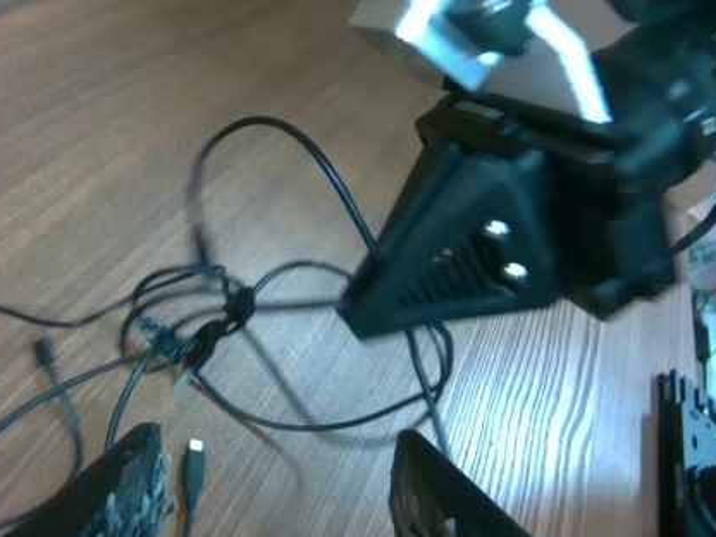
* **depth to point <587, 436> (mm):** 552
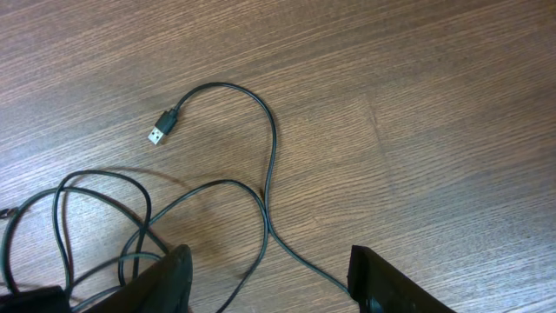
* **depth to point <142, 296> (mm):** 61
